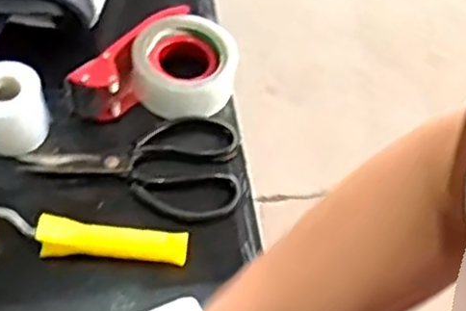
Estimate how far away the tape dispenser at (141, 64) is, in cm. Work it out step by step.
Edges: (68, 74), (237, 68)
Real span parallel to the image plane ≈ 17.8 cm
Span in the image = sqrt((237 - 68)^2 + (74 - 68)^2) = 169 px
Focal length ≈ 710 px
Depth = focal length * real span / span in the image = 710 * 17.8 / 169 = 74.8 cm
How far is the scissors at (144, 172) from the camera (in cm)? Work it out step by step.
Edges: (18, 162), (232, 162)
Real span parallel to the image plane ≈ 21.2 cm
Span in the image = 232 - 18 = 214 px
Depth = focal length * real span / span in the image = 710 * 21.2 / 214 = 70.3 cm
